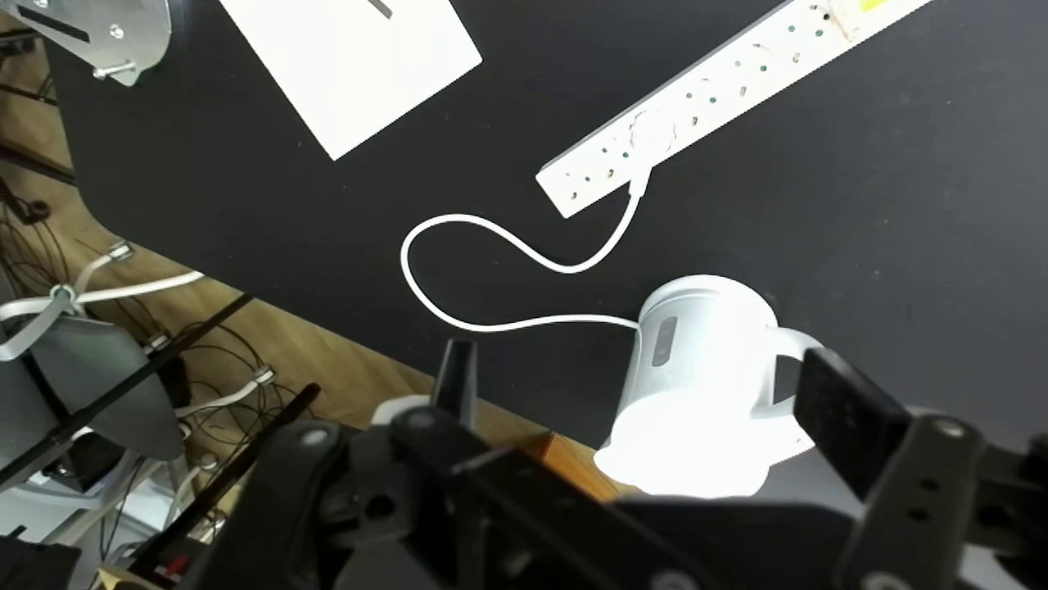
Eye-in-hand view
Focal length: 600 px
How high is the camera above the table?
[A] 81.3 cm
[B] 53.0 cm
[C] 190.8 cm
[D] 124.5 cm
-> [B] 53.0 cm
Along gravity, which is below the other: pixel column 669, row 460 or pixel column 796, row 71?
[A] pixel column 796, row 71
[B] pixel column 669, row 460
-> [A] pixel column 796, row 71
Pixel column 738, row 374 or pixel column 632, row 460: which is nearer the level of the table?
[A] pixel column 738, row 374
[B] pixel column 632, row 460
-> [A] pixel column 738, row 374
